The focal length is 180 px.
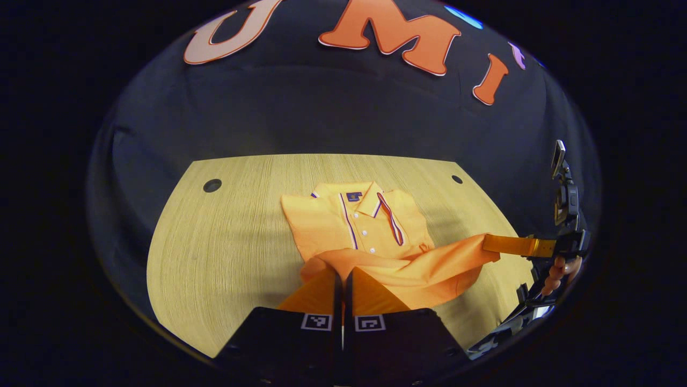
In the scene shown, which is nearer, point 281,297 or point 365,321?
point 365,321

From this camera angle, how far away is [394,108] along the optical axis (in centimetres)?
41.8

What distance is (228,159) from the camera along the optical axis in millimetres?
461

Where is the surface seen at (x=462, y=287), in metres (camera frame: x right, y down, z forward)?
(0.202, 0.173, 0.198)

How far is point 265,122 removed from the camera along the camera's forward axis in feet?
1.26

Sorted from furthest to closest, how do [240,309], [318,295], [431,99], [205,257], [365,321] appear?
[431,99], [205,257], [240,309], [318,295], [365,321]

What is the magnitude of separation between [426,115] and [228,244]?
655 millimetres

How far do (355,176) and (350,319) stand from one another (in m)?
0.43

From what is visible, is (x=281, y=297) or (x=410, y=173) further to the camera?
(x=410, y=173)

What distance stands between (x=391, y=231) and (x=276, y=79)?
1.565 ft

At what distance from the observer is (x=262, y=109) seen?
1.148ft

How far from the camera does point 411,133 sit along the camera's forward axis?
0.51 m

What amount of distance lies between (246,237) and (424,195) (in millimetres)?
461

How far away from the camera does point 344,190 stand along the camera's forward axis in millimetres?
420

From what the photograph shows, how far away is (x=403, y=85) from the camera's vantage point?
0.35 meters

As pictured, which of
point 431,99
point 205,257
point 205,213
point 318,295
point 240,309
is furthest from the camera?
point 431,99

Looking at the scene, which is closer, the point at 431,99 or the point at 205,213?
the point at 205,213

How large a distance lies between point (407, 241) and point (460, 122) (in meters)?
0.53

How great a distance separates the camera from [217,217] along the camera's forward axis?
0.30 m

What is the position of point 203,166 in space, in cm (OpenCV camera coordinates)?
(-45.7, -11.4, 41.7)

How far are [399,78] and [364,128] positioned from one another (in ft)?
0.67

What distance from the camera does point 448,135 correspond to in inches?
20.56

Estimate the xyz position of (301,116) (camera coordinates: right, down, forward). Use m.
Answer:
(-0.109, -0.244, 0.400)
